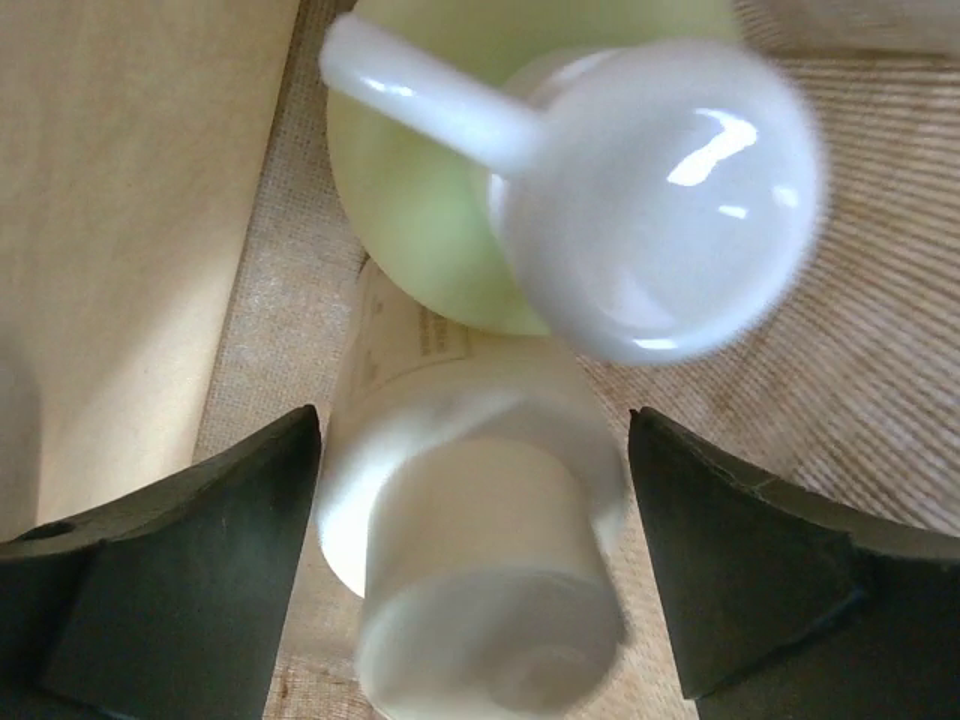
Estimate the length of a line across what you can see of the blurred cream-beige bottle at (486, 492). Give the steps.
True size ≈ 6.5 cm
Endpoints: (320, 489), (626, 495)
Size in the image = sqrt((626 - 320)^2 + (495 - 489)^2) = 306 px
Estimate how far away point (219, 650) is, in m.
0.093
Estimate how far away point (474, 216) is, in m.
0.103
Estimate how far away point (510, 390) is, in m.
0.116
